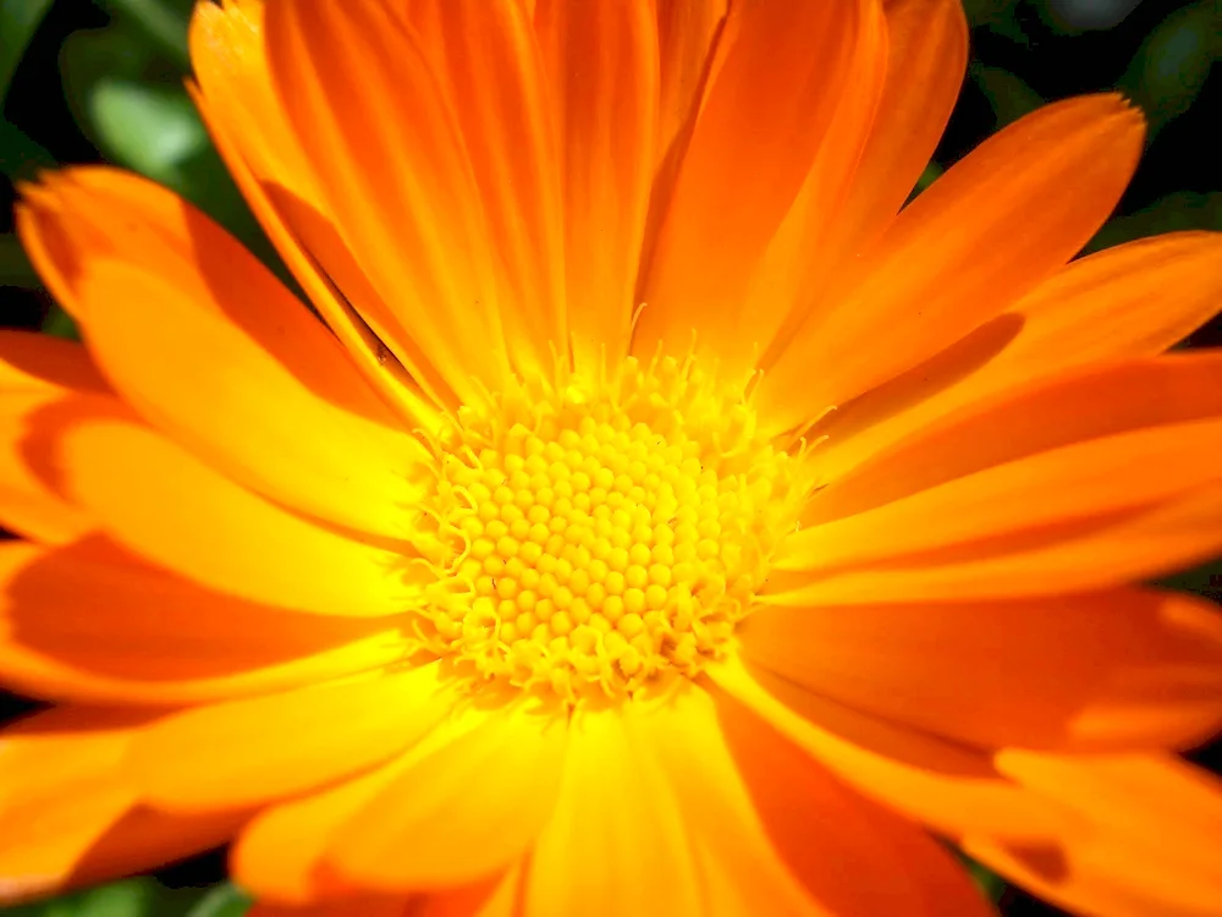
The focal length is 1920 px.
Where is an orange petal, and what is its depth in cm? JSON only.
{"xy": [224, 353], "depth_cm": 8.0}
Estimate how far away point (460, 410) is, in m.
0.10
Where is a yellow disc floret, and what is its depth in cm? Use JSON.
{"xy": [605, 531], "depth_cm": 9.1}
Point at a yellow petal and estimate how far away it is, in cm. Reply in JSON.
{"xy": [216, 521], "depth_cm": 7.9}
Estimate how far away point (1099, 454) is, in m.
0.07
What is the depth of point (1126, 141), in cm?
8.0
